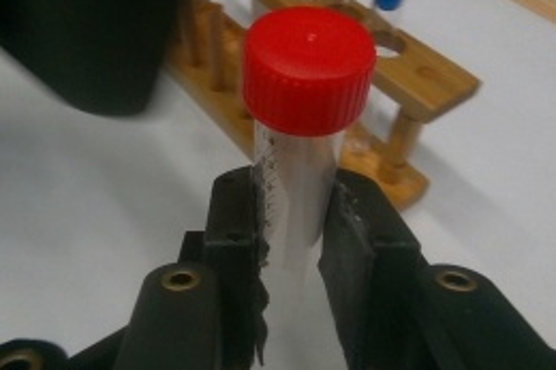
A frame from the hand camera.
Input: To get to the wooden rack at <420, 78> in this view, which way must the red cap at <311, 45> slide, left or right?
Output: right
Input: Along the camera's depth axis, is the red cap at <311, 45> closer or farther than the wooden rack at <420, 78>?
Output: closer
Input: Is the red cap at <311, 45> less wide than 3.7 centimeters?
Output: yes
